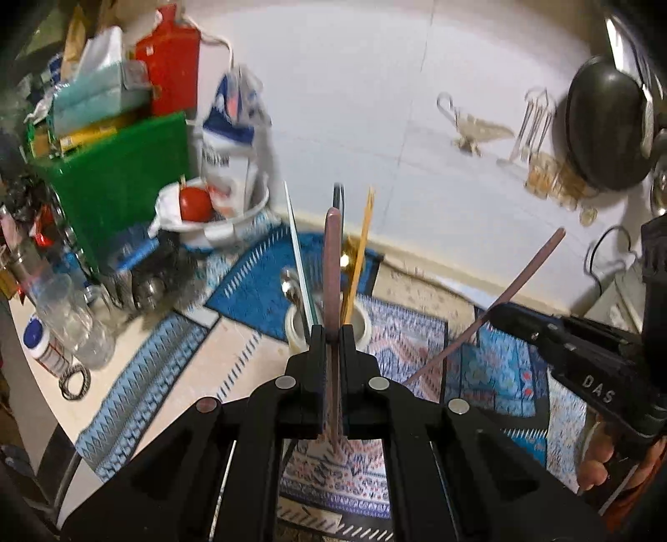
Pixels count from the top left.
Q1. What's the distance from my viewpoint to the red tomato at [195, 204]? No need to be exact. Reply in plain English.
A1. Looks like 356 mm.

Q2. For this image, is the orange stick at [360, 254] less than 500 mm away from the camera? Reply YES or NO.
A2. YES

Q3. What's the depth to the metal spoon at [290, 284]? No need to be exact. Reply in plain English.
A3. Approximately 284 mm.

